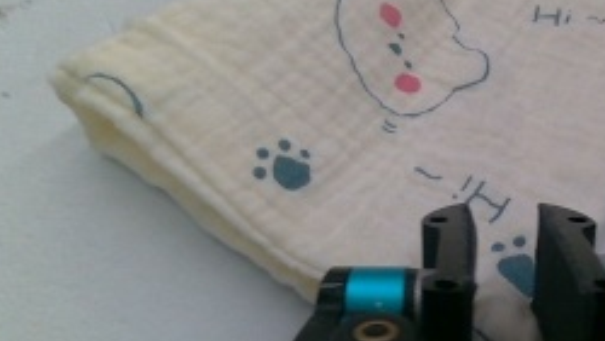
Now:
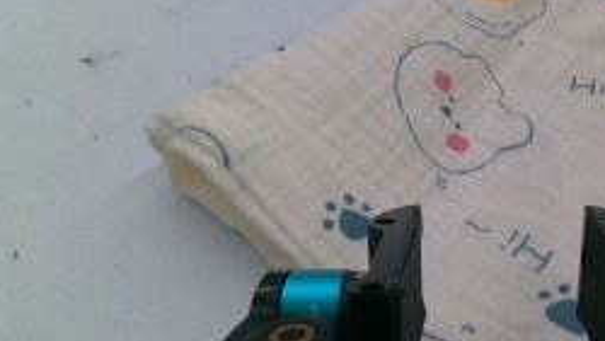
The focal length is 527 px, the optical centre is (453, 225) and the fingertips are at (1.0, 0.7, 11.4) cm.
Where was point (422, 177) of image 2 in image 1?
[367, 121]
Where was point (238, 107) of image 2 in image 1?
[154, 50]
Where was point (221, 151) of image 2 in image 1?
[132, 99]
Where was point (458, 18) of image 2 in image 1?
out of view
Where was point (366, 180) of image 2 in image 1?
[304, 124]
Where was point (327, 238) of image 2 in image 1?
[259, 188]
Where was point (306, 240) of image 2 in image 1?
[234, 191]
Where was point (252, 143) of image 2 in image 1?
[169, 89]
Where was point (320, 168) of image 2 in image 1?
[250, 112]
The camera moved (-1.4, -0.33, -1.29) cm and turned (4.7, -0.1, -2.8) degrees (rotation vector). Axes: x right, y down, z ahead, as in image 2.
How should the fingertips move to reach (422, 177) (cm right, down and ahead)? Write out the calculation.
Match in image 1: (367, 121)
Lens distortion: small
Without the rotation = (367, 121) rotated by (-4.7, 0.1, 2.8) degrees = (373, 161)
Disparity in x = 373 - 422 = -49 px
Pixels from centre = 373 - 453 = -80 px
Depth = (focal length · move right - pixels from centre · move ahead) / disparity = (527 · (-1.4) - (-80) · (-1.29)) / (-49) = (-737.8 - 103.2) / (-49) = -841 / (-49) = 17.2 cm
Right of the camera = (x - centre x) · depth / focal length = (422 - 453) · 17.2 / 527 = -1.0 cm
Down from the camera = (y - centre y) · depth / focal length = (177 - 225) · 17.2 / 527 = -1.6 cm
From the fingertips = (right, down, depth) - fingertips = (-1.0, -1.6, 17.2) - (1.0, 0.7, 11.4) = (-2.0, -2.3, 5.8) cm
Between the fingers? no
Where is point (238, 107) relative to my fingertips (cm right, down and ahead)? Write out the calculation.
Match in image 1: (154, 50)
Lens distortion: small
Without the rotation = (154, 50) rotated by (-4.7, 0.1, 2.8) degrees = (170, 83)
Disparity in x = 170 - 238 = -68 px
Pixels from centre = 170 - 453 = -283 px
Depth = (focal length · move right - pixels from centre · move ahead) / disparity = (527 · (-1.4) - (-283) · (-1.29)) / (-68) = (-737.8 - 365.07) / (-68) = -1102.87 / (-68) = 16.2 cm
Right of the camera = (x - centre x) · depth / focal length = (238 - 453) · 16.2 / 527 = -6.6 cm
Down from the camera = (y - centre y) · depth / focal length = (107 - 225) · 16.2 / 527 = -3.6 cm
From the fingertips = (right, down, depth) - fingertips = (-6.6, -3.6, 16.2) - (1.0, 0.7, 11.4) = (-7.6, -4.3, 4.8) cm
Between the fingers? no
